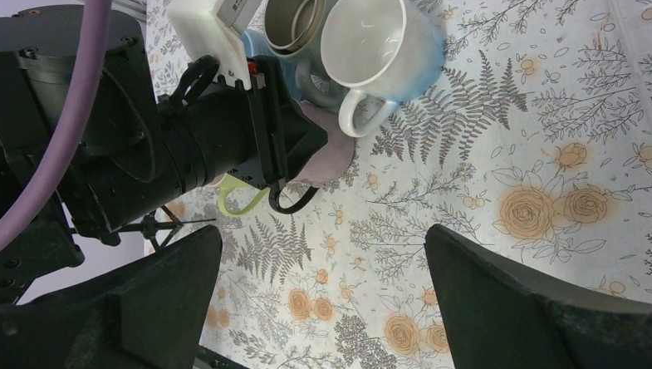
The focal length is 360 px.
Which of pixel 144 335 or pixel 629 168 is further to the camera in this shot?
pixel 629 168

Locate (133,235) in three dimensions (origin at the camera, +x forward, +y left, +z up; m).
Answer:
(0.802, 0.434, -0.115)

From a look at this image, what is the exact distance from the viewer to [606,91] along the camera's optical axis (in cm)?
26.4

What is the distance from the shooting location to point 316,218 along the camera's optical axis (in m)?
0.446

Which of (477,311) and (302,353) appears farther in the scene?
(302,353)

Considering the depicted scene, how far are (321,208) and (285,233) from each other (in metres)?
0.074

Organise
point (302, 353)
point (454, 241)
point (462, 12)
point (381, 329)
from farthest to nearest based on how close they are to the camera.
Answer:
point (302, 353) > point (381, 329) > point (462, 12) > point (454, 241)

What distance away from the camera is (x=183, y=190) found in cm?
23.1

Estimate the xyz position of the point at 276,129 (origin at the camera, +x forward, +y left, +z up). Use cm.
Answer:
(26.4, 3.6, 4.1)

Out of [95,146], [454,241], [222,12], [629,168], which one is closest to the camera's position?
[454,241]

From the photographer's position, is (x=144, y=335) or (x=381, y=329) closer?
(x=144, y=335)

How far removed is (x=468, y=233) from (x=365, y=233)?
11.4 centimetres

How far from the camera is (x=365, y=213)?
0.400 metres

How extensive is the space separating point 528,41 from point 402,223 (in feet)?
0.646

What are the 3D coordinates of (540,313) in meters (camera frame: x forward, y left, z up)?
(0.070, -0.042, -0.025)

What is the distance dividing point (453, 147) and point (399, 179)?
0.211ft

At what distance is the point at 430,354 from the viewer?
346 mm

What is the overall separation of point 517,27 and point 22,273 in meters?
0.385

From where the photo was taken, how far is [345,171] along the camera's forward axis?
0.419 m

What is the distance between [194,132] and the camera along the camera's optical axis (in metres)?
0.224

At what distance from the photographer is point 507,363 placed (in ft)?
0.272

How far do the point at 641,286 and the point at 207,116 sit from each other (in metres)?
0.320

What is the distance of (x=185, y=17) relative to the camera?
218mm
